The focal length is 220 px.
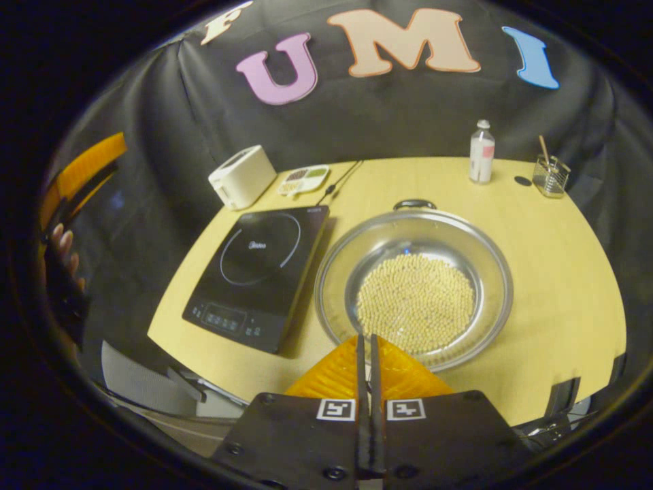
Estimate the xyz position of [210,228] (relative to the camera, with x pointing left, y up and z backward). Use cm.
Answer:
(40.0, 6.5, -67.2)

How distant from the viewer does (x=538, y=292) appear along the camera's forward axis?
221 millimetres

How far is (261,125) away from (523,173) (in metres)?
0.860

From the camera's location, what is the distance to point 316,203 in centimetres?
57.5

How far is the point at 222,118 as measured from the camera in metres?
0.601

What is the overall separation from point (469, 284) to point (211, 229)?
72.5cm

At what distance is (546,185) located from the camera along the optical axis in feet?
1.037

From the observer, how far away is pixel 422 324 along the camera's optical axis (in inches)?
10.68

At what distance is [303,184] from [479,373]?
65.8 cm

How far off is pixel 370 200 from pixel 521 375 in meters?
0.521

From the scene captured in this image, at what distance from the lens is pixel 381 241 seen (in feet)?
1.172

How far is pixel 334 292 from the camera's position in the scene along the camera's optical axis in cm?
30.8

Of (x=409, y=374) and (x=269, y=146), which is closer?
(x=409, y=374)

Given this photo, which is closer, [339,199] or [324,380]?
[324,380]

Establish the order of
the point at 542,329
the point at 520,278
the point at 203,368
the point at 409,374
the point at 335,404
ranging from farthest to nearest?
the point at 203,368
the point at 520,278
the point at 542,329
the point at 409,374
the point at 335,404

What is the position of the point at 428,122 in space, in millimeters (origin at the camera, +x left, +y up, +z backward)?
(-281, 417, -499)

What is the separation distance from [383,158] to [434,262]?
0.489 m

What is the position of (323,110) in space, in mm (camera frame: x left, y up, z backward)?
(31, 472, -563)

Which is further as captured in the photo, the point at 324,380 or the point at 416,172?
the point at 416,172

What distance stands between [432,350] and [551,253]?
0.322 metres

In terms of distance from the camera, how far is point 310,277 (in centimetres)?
39.8

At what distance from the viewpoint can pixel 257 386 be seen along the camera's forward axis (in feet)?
0.896

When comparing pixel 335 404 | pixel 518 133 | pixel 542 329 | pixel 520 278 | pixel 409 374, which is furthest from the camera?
pixel 518 133
